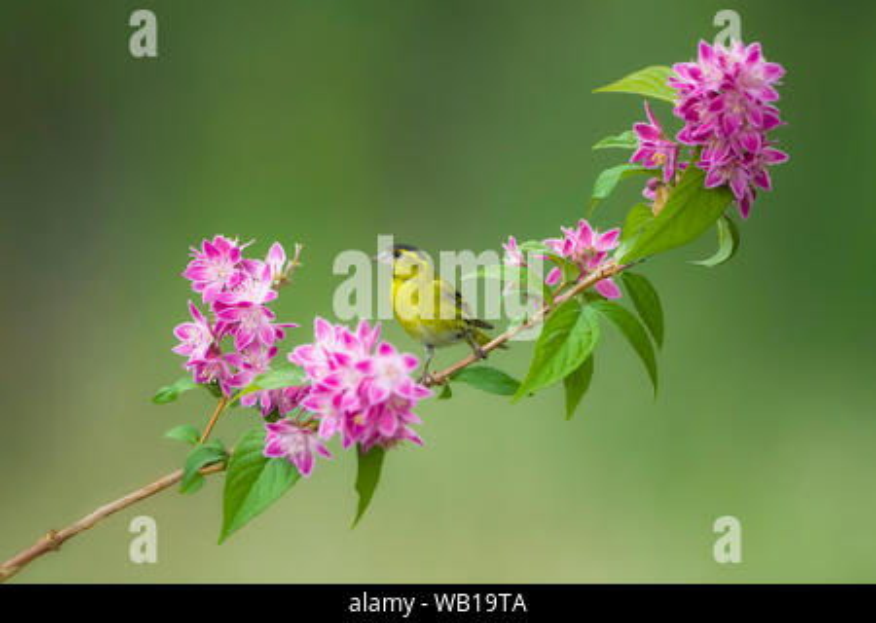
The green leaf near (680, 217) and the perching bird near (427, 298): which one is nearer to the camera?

The green leaf.

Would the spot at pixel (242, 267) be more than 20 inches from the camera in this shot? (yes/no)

Yes.

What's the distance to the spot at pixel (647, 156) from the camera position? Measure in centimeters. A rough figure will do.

Roughly 82 centimeters.

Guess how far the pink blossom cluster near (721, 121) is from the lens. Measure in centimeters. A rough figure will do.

Roughly 76 centimeters.

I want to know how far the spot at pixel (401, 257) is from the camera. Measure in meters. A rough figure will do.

Roughly 1.09 meters.

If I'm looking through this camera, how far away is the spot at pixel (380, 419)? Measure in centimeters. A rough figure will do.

Roughly 72 centimeters.

